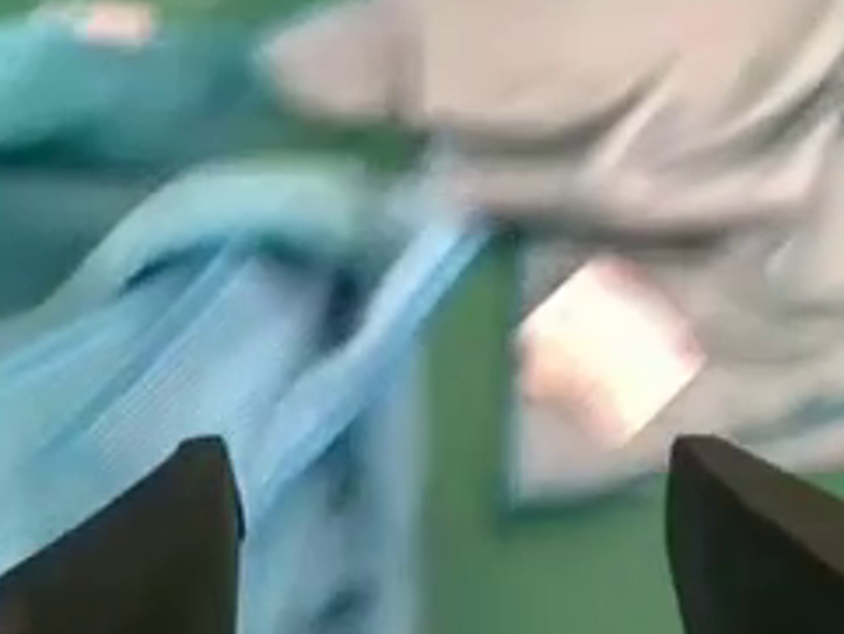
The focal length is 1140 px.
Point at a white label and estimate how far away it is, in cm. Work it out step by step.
Position in the image: (607, 341)
Opposite edges: (549, 299), (661, 410)
Apparent size = √((661 - 549)² + (410 - 299)²) = 158 px
True size ≈ 5.0 cm
Depth = focal length · true size / apparent size = 1140 · 5.0 / 158 = 36.1 cm
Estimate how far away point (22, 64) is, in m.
0.28
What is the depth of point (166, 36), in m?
0.30
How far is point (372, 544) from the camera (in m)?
0.26
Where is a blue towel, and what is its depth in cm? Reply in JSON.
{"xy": [54, 306], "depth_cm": 29.8}
